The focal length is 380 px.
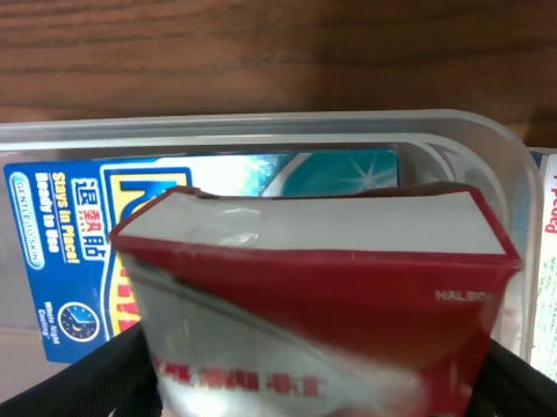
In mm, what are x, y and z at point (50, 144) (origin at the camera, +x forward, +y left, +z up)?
(202, 117, 33)

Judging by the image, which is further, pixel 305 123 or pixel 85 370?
pixel 305 123

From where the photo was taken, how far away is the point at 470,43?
0.492 feet

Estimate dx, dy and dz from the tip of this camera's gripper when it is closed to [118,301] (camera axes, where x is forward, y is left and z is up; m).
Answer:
(0.088, 0.082, -0.010)

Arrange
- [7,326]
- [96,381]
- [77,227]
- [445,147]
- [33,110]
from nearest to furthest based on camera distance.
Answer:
[96,381] < [445,147] < [77,227] < [33,110] < [7,326]

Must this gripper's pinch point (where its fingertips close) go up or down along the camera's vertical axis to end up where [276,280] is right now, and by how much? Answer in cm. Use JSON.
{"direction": "up", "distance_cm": 2.2}

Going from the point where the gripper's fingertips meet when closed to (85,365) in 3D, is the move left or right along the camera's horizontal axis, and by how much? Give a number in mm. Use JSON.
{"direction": "left", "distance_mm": 40}

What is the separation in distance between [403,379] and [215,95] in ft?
0.49

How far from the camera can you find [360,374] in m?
0.07

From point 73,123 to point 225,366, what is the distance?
173mm

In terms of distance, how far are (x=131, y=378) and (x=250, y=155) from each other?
0.10 meters

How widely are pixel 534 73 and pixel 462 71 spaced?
0.03 meters

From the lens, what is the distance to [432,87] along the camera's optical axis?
0.516 ft

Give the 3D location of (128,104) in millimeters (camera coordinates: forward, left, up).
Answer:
(188, 73, 51)

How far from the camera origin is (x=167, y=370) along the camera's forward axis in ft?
0.24

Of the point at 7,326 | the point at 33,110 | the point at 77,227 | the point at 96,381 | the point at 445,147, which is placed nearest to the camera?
the point at 96,381

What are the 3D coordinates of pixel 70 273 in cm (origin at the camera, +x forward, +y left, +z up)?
(18.4, 9.8, -3.1)

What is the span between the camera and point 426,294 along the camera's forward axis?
6.0 cm

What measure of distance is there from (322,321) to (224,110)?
0.444 ft

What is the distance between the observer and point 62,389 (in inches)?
2.38

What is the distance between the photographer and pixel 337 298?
6.3 centimetres

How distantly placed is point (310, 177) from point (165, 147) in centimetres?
8.1

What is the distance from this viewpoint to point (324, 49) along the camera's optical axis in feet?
0.53

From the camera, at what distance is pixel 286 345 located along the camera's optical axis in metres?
0.07

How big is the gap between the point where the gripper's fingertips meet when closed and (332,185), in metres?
0.07
